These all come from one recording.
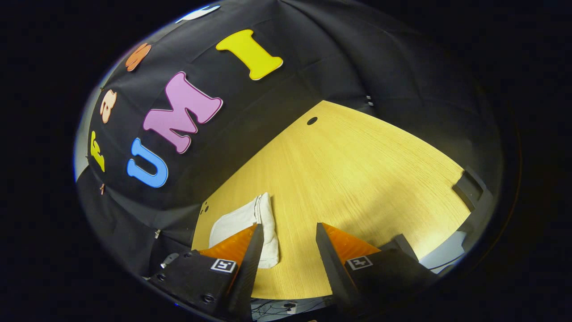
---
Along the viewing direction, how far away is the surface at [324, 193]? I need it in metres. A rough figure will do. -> 0.32
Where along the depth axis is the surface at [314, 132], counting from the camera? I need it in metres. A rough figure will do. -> 0.53
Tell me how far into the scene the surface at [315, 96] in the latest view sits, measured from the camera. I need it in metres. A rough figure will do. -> 0.66
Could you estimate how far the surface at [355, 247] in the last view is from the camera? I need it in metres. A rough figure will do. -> 0.09
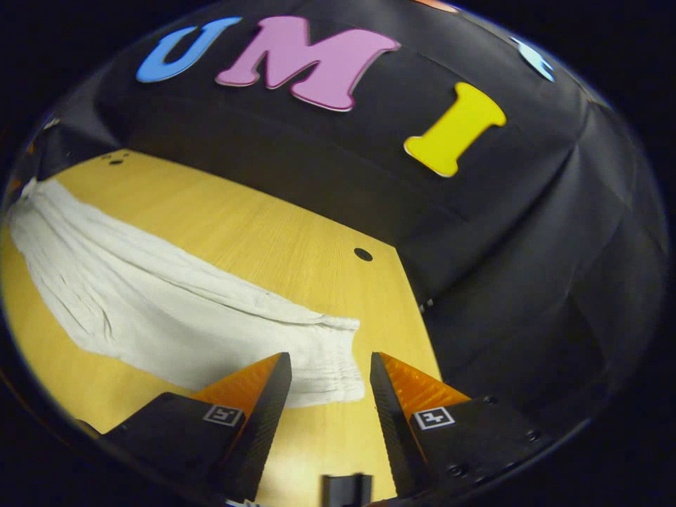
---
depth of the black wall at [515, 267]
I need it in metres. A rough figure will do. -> 0.58
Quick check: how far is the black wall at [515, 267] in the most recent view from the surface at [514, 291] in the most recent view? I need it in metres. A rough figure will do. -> 0.09
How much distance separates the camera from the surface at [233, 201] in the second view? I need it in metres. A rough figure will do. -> 0.53
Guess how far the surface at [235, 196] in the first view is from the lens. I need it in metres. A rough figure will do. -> 0.63
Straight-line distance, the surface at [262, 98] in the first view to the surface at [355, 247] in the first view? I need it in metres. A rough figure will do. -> 0.68
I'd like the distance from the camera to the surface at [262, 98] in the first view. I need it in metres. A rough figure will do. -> 0.59
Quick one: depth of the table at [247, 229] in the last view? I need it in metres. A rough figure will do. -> 0.47
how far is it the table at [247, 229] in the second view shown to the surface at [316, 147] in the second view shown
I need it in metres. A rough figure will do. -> 0.28
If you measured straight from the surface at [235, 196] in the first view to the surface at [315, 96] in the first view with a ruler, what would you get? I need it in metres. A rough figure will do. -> 0.69
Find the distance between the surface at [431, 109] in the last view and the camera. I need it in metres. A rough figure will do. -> 0.40
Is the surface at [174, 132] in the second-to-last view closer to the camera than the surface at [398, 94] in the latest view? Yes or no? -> No.
